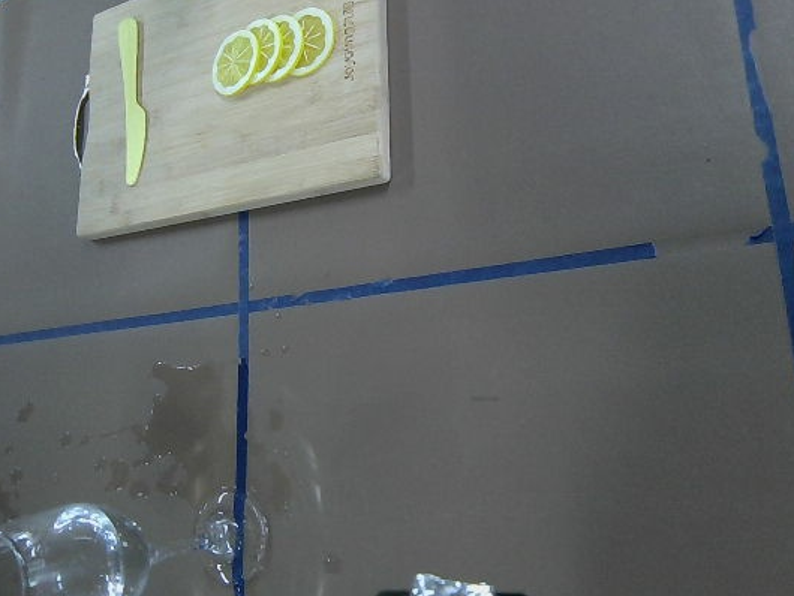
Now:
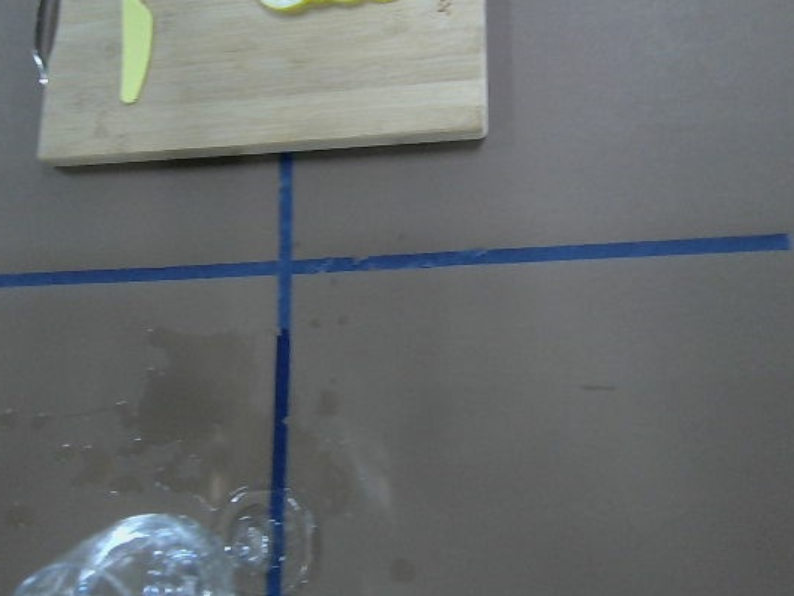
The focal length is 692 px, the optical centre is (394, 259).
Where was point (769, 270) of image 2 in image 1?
[633, 279]
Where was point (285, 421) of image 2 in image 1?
[245, 436]
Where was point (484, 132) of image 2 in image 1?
[385, 177]
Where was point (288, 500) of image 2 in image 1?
[247, 502]
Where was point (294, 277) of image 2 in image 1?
[250, 315]
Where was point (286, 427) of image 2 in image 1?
[246, 441]
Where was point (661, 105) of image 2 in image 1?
[535, 133]
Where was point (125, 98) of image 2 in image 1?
[129, 182]
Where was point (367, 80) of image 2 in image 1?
[293, 144]
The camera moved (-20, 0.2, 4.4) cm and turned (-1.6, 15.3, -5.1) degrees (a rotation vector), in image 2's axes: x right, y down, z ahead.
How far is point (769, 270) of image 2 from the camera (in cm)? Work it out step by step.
Same point in image 1: (633, 279)
Lens distortion: small
With the camera's turn undone = (633, 279) rotated by (1.6, -15.3, 5.1) degrees = (438, 271)
Disparity in x = 438 - 769 = -331 px
Pixels from centre = 438 - 394 = 44 px
Depth = (focal length * move right - pixels from centre * move ahead) / disparity = (692 * (-20) - 44 * 4.4) / (-331) = (-13840 - 193.6) / (-331) = -14033.6 / (-331) = 42.4 cm
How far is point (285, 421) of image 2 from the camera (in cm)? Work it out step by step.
Same point in image 1: (245, 436)
Lens distortion: small
With the camera's turn undone = (245, 436) rotated by (1.6, -15.3, 5.1) degrees = (20, 409)
Disparity in x = 20 - 285 = -265 px
Pixels from centre = 20 - 394 = -374 px
Depth = (focal length * move right - pixels from centre * move ahead) / disparity = (692 * (-20) - (-374) * 4.4) / (-265) = (-13840 - (-1645.6)) / (-265) = -12194.4 / (-265) = 46.0 cm
